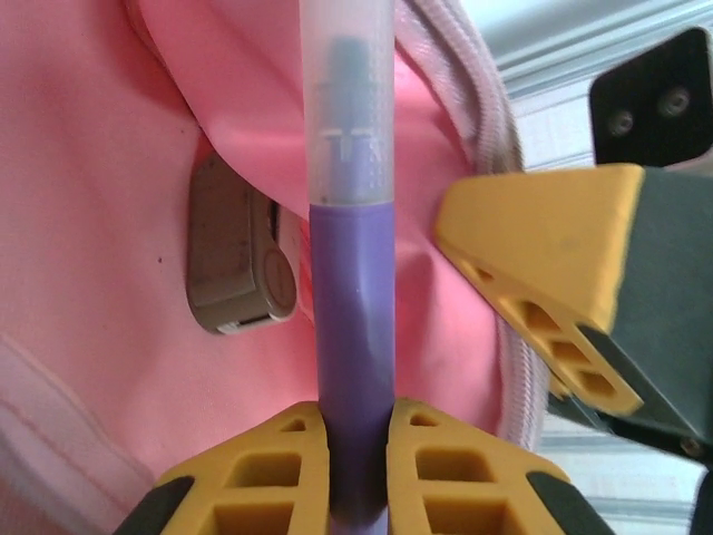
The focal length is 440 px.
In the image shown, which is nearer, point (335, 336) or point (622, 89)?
point (335, 336)

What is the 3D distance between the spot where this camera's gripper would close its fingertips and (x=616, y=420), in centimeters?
7.6

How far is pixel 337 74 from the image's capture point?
0.07m

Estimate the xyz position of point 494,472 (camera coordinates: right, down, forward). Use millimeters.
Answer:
(22, 31, 65)

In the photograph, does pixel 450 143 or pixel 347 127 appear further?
pixel 450 143

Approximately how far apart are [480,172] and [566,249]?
0.090 feet

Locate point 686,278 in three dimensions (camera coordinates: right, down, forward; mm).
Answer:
(70, 3, 89)

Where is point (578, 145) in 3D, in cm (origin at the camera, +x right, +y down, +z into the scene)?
(28.1, -14.8, 53.4)

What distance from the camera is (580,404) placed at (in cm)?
11.6

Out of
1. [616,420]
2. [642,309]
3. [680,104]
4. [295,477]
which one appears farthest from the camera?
[680,104]

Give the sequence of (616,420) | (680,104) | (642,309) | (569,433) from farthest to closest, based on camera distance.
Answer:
(569,433) > (680,104) > (616,420) > (642,309)

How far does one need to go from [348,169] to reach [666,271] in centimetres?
6.9

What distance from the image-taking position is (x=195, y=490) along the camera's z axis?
61 millimetres

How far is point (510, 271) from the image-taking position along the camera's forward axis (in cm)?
8.9

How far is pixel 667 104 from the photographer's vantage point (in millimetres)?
148

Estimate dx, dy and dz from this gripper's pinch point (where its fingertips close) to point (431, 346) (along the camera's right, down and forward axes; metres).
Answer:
(0.020, -0.013, 0.018)

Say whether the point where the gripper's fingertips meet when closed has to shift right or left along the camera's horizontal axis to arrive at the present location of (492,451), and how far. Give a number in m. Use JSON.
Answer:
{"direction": "right", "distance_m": 0.022}

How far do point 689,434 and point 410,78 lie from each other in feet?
0.31

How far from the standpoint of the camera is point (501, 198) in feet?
0.31

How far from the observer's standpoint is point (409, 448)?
71 mm

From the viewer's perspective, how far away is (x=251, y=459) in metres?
0.07

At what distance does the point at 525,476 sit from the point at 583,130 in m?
0.57

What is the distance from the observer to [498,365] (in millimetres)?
110

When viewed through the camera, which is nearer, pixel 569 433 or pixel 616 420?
pixel 616 420

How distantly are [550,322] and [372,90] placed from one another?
0.200 ft

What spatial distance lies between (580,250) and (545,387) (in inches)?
1.68

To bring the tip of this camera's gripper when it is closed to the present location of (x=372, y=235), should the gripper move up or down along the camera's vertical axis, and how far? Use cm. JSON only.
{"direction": "up", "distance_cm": 3.9}
